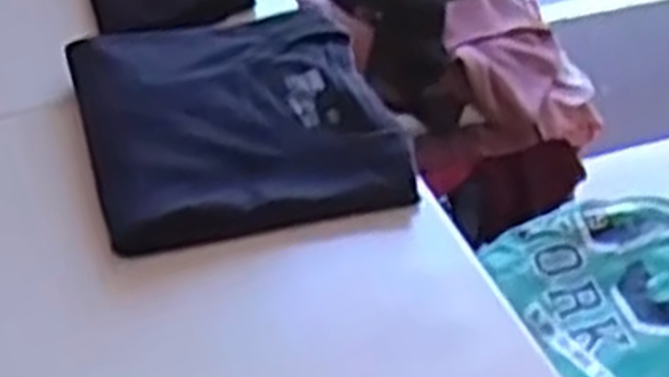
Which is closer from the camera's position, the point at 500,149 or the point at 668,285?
the point at 668,285

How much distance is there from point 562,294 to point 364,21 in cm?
43.6

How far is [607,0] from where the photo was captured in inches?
88.18

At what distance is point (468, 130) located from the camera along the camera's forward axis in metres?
1.314

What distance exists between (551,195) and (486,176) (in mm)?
91

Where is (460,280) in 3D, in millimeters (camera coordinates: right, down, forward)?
(87, 63, 770)

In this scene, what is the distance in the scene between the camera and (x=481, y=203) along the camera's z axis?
135.0 centimetres

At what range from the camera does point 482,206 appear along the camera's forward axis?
4.436 ft

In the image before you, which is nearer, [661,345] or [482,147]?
[661,345]

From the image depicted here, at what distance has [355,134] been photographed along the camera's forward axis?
80.7 centimetres

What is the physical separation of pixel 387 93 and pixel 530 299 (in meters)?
0.379

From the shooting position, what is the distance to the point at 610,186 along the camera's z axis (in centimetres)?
201.4

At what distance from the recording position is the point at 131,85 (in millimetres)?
843

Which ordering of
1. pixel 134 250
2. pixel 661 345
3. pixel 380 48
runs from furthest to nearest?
pixel 380 48 → pixel 661 345 → pixel 134 250

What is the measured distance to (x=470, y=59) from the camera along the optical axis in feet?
4.252

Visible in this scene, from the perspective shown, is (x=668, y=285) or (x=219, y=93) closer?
(x=219, y=93)

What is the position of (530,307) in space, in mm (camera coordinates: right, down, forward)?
(175, 106, 996)

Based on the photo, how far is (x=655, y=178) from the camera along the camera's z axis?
1.975 m

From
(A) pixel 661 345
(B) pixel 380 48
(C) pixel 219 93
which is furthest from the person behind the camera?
(B) pixel 380 48

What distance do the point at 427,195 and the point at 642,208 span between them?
1.165 ft

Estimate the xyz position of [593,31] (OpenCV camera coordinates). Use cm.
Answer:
(52.8, -32.1, 226.2)

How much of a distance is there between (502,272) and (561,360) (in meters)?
0.118

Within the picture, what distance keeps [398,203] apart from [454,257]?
58 millimetres
